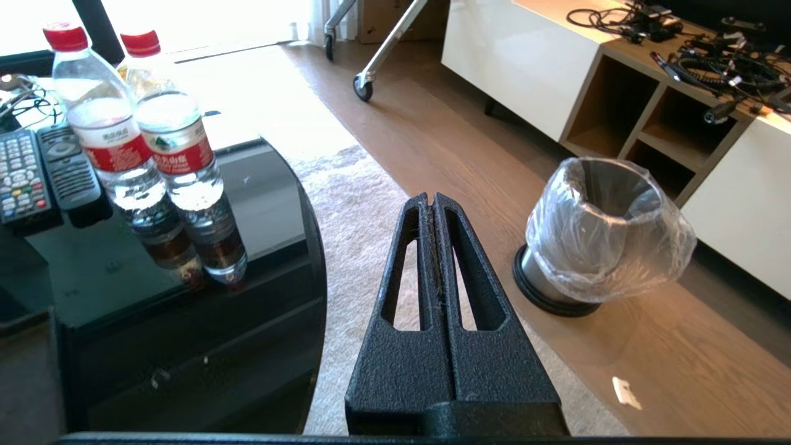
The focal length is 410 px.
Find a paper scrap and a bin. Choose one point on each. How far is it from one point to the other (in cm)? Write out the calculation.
Paper scrap: at (625, 392), depth ≈ 83.4 cm
Bin: at (602, 238), depth ≈ 74.7 cm
Offset across the image ≈ 33.3 cm
Depth offset = 83.4 - 74.7 = 8.7 cm
Distance = √(offset across the image² + depth offset²) = √(33.3² + 8.7²) = 34.4 cm
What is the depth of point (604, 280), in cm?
78.9
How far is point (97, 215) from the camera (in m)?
0.485
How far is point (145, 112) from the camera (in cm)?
39.2
